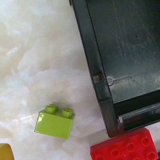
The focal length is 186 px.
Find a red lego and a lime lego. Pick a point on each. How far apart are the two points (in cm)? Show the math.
Red lego: pixel (124, 152), depth ≈ 18.5 cm
Lime lego: pixel (54, 121), depth ≈ 16.8 cm
Difference across the image ≈ 7.4 cm
Depth difference = 18.5 - 16.8 = 1.7 cm
Total distance = √(difference across the image² + depth difference²) = √(7.4² + 1.7²) = 7.6 cm
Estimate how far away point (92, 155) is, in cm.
18.3
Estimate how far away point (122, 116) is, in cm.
16.0
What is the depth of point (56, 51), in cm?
19.9
